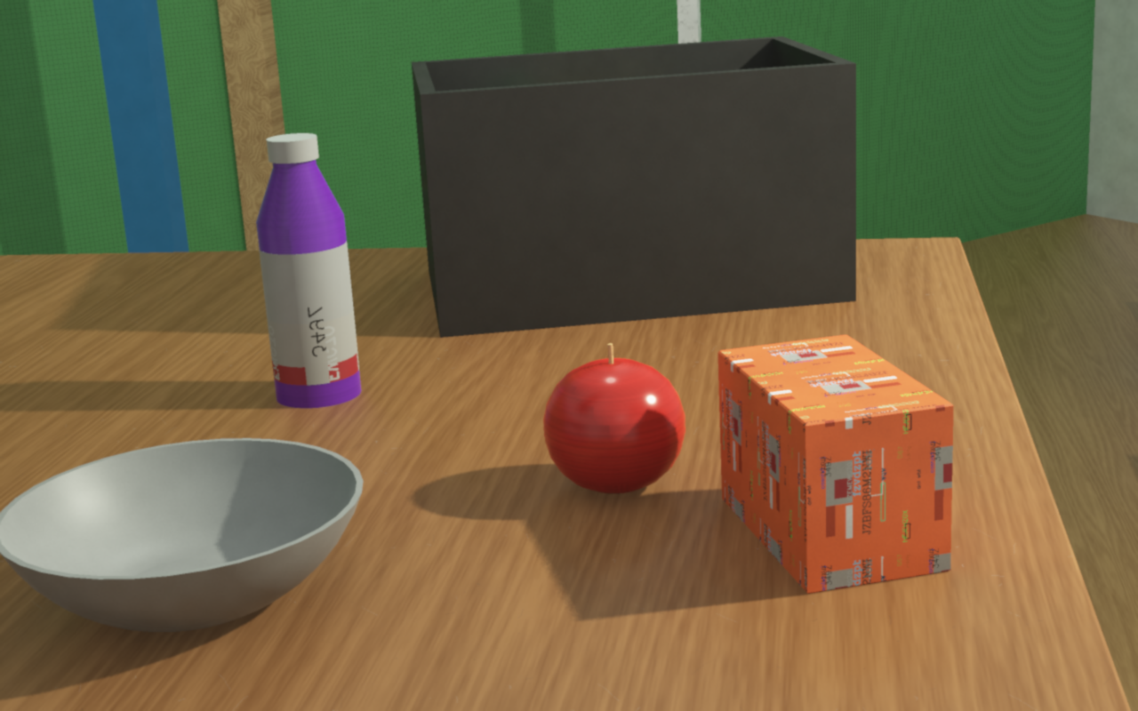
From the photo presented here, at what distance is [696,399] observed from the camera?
95.0 centimetres

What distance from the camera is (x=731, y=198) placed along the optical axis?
3.623ft

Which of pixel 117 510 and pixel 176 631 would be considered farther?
pixel 117 510

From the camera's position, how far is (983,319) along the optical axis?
3.533 feet

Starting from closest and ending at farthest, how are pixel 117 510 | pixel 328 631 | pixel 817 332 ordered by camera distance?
pixel 328 631
pixel 117 510
pixel 817 332

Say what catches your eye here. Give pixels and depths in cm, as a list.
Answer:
- bottle [306,280]: 95.0 cm
- bowl [181,531]: 77.0 cm

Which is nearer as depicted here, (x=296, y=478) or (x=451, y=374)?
(x=296, y=478)

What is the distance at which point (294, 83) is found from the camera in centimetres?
363.7

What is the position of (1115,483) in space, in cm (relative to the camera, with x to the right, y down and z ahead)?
(104.7, 24.6, 302.7)

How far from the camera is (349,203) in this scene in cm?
377.9

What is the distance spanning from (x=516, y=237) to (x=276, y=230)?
0.672 ft

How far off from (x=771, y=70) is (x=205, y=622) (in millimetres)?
591

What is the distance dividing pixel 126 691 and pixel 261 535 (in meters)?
0.136

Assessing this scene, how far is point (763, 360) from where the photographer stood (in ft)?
2.478

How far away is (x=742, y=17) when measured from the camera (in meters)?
4.285

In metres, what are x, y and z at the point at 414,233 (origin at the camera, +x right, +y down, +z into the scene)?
(-0.380, -0.301, 3.891)

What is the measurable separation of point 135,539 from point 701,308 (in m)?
0.489

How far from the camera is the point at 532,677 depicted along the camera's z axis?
633mm
